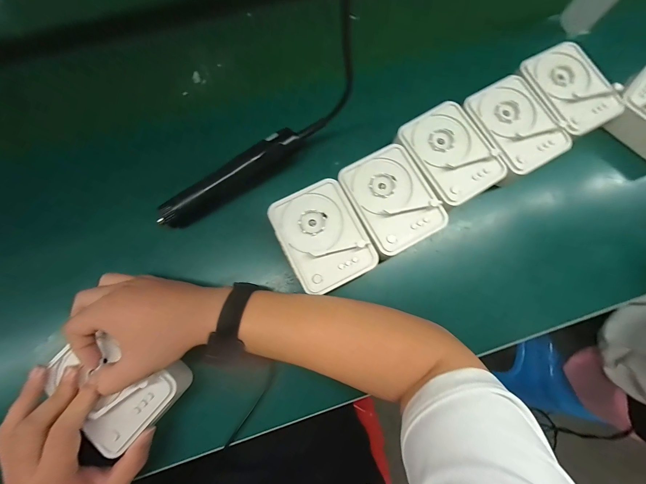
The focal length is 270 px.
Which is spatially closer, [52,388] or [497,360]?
[52,388]

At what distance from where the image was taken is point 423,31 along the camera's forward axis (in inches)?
20.32

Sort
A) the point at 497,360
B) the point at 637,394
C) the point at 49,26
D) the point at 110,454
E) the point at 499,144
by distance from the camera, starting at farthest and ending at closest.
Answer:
the point at 497,360
the point at 49,26
the point at 637,394
the point at 499,144
the point at 110,454

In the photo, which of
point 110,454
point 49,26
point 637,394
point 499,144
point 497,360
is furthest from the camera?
point 497,360

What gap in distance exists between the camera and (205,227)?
1.228 ft

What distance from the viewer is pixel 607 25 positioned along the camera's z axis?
61.9 centimetres

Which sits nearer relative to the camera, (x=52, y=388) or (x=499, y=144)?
(x=52, y=388)

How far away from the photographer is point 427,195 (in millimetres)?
340

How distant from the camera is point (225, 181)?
35.3cm

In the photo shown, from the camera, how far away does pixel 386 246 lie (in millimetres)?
329

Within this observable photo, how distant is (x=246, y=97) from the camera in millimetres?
528

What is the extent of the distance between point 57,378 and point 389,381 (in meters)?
0.35

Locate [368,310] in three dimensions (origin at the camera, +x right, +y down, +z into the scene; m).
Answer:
(0.053, 0.079, 0.318)

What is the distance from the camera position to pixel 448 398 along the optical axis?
0.728ft

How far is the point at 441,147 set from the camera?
0.35 meters

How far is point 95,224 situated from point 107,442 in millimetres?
402

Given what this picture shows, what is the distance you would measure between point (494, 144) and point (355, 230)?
0.22 metres

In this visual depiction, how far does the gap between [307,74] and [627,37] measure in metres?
0.71

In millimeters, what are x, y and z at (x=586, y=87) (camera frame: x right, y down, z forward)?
(359, -210, 373)

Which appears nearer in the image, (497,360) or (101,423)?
(101,423)

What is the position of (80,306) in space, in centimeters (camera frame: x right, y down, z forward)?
(-24.1, 6.5, 27.3)

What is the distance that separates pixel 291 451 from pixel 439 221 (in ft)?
1.29

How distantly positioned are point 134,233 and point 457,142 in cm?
71.2
